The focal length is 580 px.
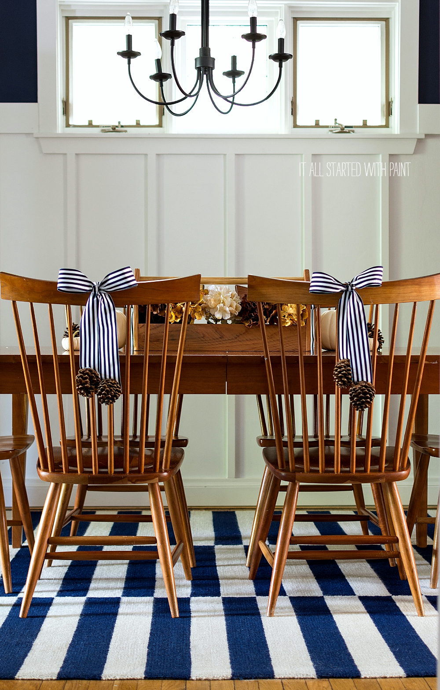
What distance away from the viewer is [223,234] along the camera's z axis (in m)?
2.81

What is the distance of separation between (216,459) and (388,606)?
4.23 feet

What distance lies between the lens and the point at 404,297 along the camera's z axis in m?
1.46

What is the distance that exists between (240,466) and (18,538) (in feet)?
3.57

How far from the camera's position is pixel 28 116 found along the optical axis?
2.76m

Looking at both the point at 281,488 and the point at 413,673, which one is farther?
the point at 281,488

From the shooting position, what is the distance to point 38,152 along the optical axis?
2.77 meters

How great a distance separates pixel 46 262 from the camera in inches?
110

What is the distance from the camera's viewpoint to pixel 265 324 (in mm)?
1955

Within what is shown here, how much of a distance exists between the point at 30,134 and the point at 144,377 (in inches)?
72.9

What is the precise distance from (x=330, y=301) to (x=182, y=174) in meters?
1.58

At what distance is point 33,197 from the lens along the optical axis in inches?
109

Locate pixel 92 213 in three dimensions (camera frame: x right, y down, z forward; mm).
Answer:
(-609, -629, 2789)

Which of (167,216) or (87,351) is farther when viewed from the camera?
(167,216)

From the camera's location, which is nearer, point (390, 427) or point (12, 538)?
point (12, 538)

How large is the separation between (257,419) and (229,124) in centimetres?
150

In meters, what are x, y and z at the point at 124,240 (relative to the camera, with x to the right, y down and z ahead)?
(-0.46, -0.50, 2.80)

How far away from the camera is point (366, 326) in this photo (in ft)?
4.75

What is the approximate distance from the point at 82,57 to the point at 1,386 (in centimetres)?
204

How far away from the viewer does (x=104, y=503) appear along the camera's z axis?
9.14 ft

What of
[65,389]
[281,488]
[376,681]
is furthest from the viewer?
[281,488]

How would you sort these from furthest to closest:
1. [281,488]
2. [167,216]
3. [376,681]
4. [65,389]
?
[167,216], [281,488], [65,389], [376,681]

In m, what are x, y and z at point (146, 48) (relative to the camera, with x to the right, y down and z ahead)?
(-0.37, -1.48, 2.92)
